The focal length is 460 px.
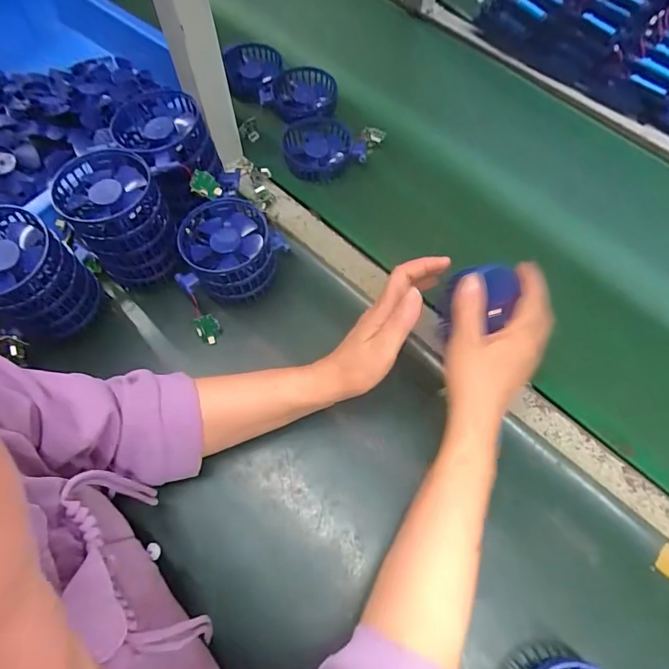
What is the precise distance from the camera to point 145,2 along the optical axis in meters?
0.723

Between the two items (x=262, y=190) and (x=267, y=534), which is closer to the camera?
(x=267, y=534)

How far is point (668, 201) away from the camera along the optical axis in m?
0.548

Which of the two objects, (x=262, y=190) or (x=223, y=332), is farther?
(x=262, y=190)

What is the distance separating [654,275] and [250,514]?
0.551 metres

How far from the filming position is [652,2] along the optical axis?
668mm

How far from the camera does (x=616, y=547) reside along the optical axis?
41.4cm

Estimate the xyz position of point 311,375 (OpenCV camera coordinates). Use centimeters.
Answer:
(-2.0, 3.6, 40.7)

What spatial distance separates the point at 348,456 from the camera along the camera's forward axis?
0.452m

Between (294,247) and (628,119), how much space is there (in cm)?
49.1

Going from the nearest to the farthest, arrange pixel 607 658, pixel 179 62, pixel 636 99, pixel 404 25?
pixel 607 658
pixel 179 62
pixel 636 99
pixel 404 25

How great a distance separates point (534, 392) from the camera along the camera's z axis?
0.473 metres

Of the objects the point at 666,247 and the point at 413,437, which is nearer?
the point at 413,437

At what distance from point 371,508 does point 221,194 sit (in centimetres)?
34.3

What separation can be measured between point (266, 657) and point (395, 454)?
0.652ft

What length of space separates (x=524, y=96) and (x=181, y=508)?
647 mm

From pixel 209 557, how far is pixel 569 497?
33.0cm

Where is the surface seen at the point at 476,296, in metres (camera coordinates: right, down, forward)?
(0.115, -0.031, 0.376)

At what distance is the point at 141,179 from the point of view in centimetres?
45.9

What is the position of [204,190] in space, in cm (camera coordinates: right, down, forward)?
(-13.2, -14.6, 47.1)

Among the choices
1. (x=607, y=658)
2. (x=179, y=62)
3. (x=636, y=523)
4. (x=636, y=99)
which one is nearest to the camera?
(x=607, y=658)

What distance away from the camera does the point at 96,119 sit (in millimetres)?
516

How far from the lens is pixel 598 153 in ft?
1.832
